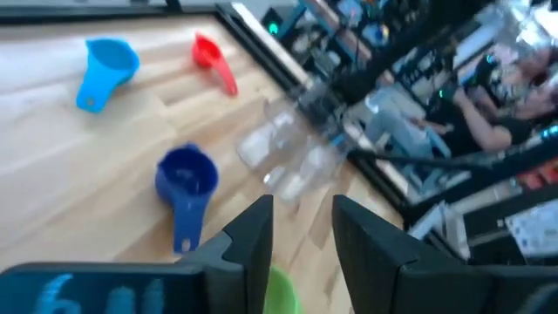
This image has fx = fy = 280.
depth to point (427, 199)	27.8 in
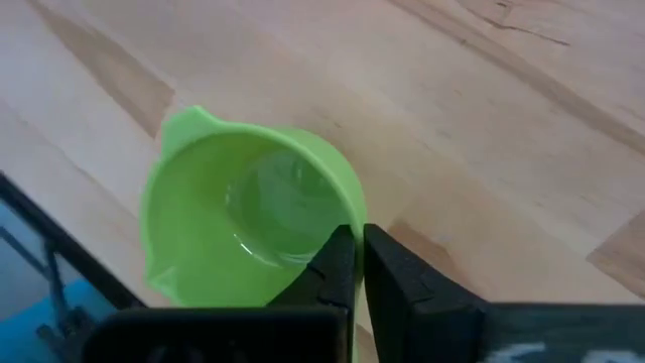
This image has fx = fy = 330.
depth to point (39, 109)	8.0 in
